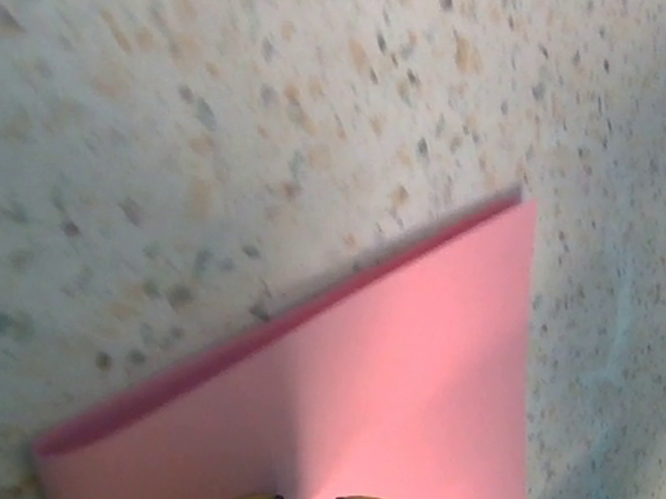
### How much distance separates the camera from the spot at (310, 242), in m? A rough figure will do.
0.09

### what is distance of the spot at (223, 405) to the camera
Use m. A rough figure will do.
0.08

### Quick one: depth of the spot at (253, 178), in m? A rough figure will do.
0.08

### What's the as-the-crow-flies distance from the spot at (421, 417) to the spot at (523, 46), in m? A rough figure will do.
0.07

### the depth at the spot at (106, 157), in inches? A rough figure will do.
3

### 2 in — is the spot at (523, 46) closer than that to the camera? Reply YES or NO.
NO

